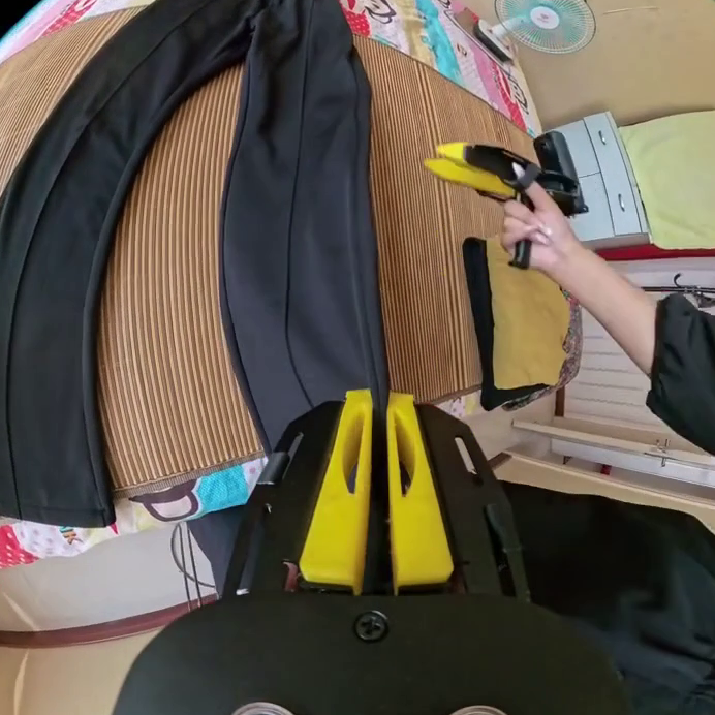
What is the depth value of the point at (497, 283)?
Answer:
About 50.7 centimetres.
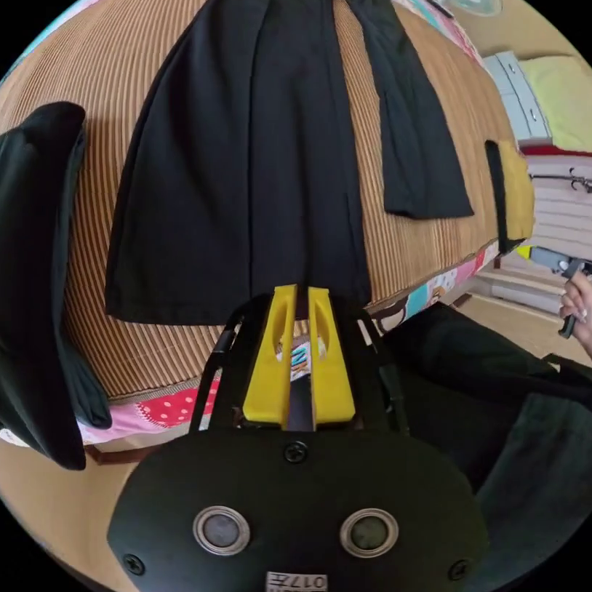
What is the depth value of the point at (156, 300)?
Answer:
About 15.5 centimetres.
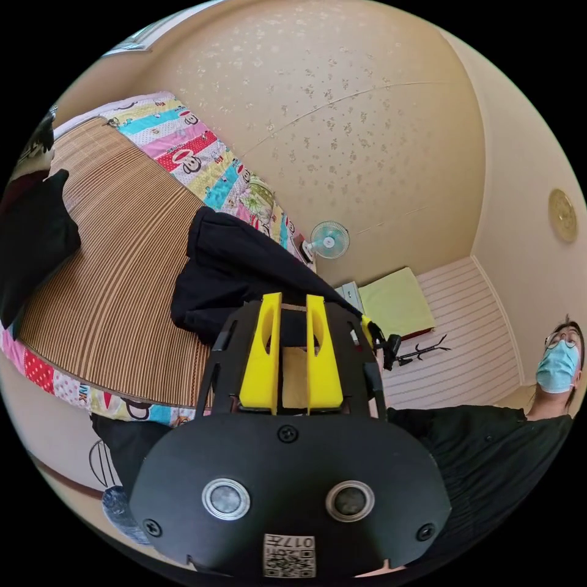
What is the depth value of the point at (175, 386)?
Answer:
About 36.5 centimetres.
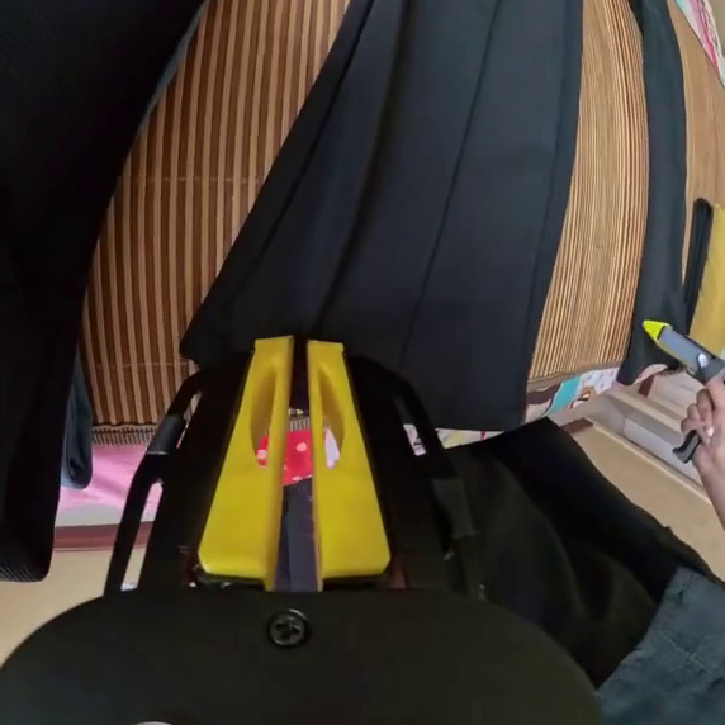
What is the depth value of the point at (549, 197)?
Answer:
About 23.8 centimetres.
